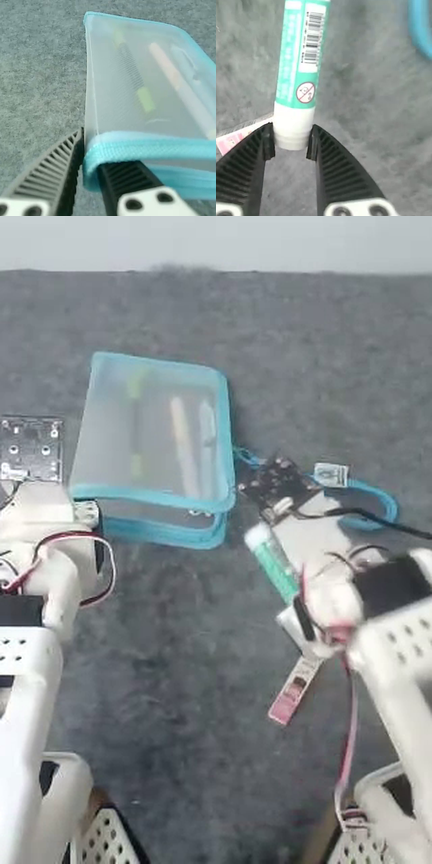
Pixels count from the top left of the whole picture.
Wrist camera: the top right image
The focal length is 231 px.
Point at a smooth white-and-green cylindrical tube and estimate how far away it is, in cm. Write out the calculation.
Location: (303, 59)
Opposite edges: (279, 58), (319, 62)
Span in the image = √((319 - 279)² + (62 - 58)²) = 40 px
Real span ≈ 2.0 cm
Distance = focal length · real span / span in the image = 231 · 2.0 / 40 = 11.6 cm
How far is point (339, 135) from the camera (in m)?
0.198
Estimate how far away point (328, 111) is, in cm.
19.3
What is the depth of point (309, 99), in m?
0.119
